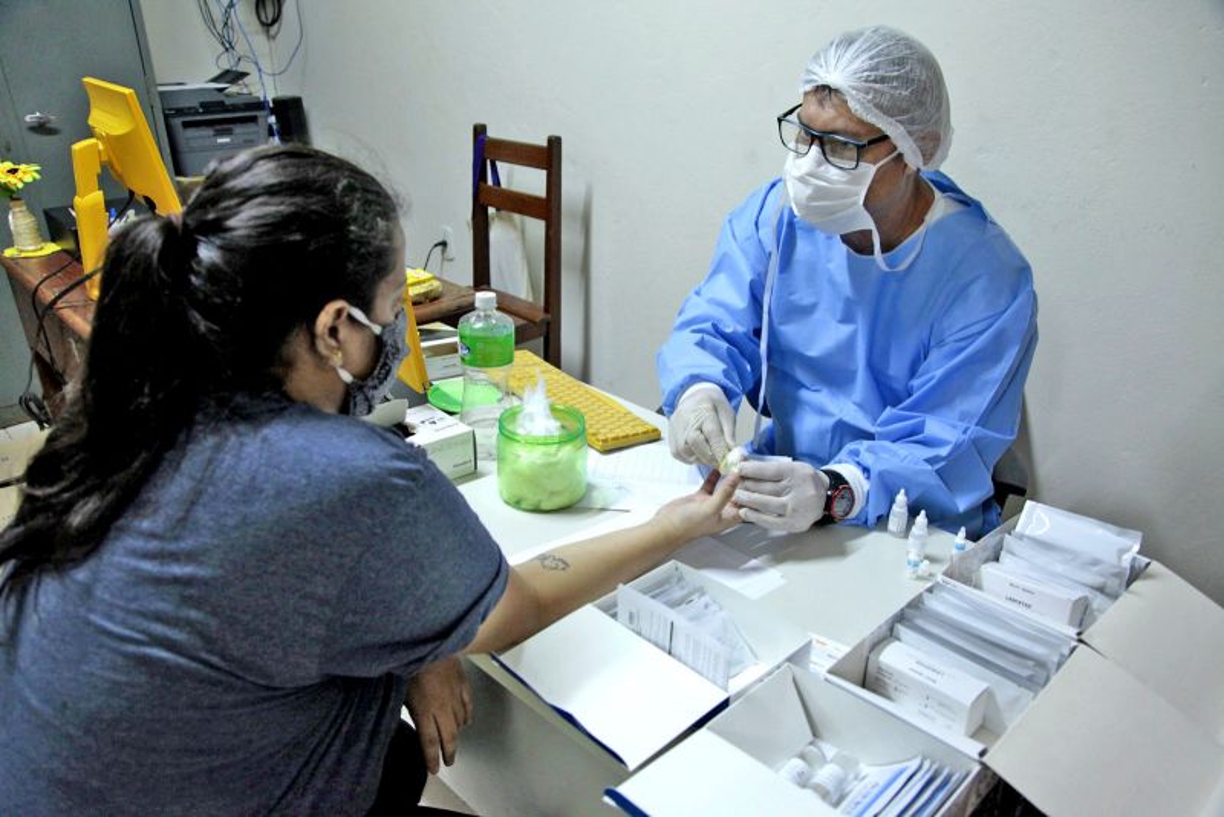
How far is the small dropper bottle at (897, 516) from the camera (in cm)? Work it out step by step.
Opposite edges: (903, 489), (895, 537)
Actual span ≈ 7.2 cm
Span in the image = √((903 − 895)² + (537 − 489)²) = 49 px
Focal length ≈ 800 px
Distance = focal length × actual span ÷ span in the image = 800 × 7.2 ÷ 49 = 117.6 cm
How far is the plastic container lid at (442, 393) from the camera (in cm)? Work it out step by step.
Opposite edges: (451, 377), (451, 415)
Actual span ≈ 7.1 cm
Span in the image = 415 − 377 = 38 px
Distance = focal length × actual span ÷ span in the image = 800 × 7.1 ÷ 38 = 149.5 cm
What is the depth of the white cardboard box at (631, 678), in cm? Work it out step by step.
Opposite edges: (497, 661), (802, 643)
Actual span ≈ 32.0 cm
Span in the image = √((802 − 497)² + (661 − 643)²) = 306 px
Distance = focal length × actual span ÷ span in the image = 800 × 32.0 ÷ 306 = 83.7 cm
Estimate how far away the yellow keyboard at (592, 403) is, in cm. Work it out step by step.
Opposite edges: (516, 351), (652, 443)
Actual span ≈ 31.3 cm
Span in the image = √((652 − 516)² + (443 − 351)²) = 164 px
Distance = focal length × actual span ÷ span in the image = 800 × 31.3 ÷ 164 = 152.7 cm
